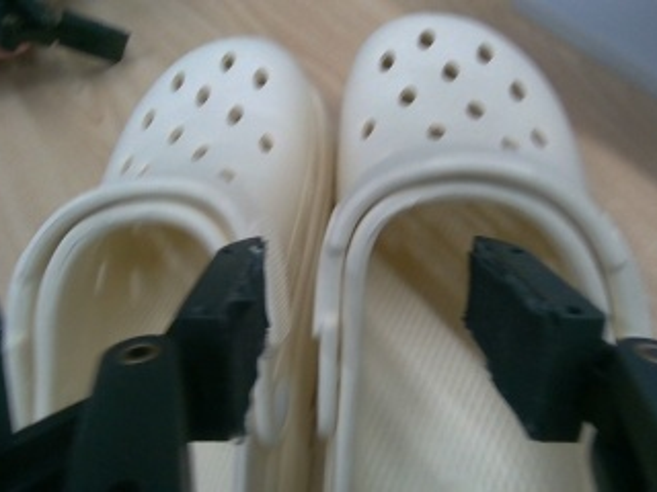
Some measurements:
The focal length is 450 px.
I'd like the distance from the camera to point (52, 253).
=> 13.5 centimetres
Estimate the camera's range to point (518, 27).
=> 26.3 centimetres
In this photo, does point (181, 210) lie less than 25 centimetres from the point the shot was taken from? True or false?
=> true
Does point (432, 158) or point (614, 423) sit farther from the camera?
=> point (432, 158)
